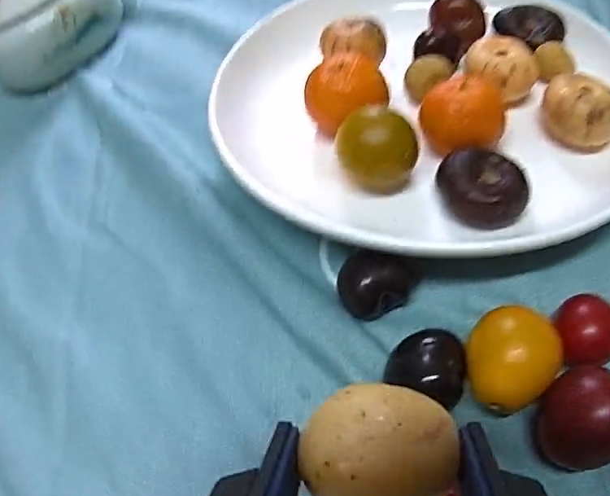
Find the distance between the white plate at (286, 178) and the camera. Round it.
25 centimetres from the camera.
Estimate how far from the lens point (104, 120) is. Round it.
Its depth is about 33 centimetres.
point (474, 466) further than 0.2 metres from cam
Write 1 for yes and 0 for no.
0
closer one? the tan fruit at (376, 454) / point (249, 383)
Going with the tan fruit at (376, 454).
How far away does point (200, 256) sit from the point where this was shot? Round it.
Roughly 25 centimetres.
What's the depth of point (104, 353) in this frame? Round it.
It's about 23 centimetres away.
